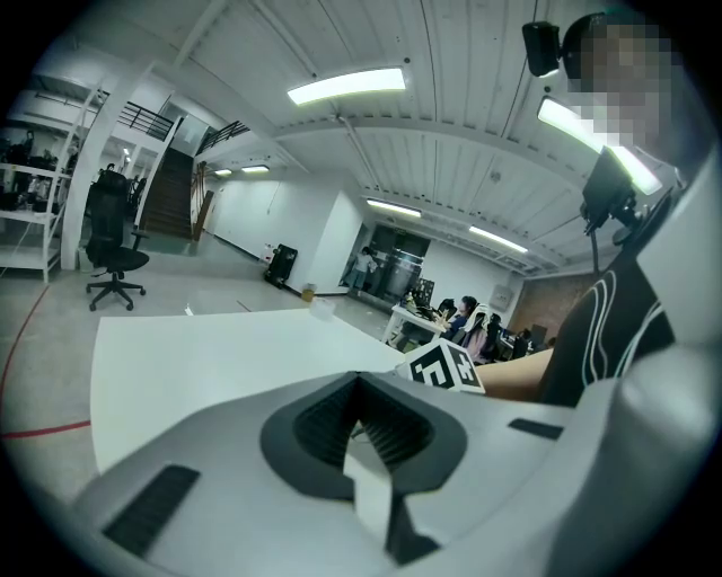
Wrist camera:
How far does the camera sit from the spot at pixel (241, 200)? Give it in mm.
3773 mm
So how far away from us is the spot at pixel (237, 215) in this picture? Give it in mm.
3820 mm
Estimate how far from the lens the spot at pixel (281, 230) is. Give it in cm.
330.1 cm
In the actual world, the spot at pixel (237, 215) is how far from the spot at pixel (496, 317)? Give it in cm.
633.3 cm
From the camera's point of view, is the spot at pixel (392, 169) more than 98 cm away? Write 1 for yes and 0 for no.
1
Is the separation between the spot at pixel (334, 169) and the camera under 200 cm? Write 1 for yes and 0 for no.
0
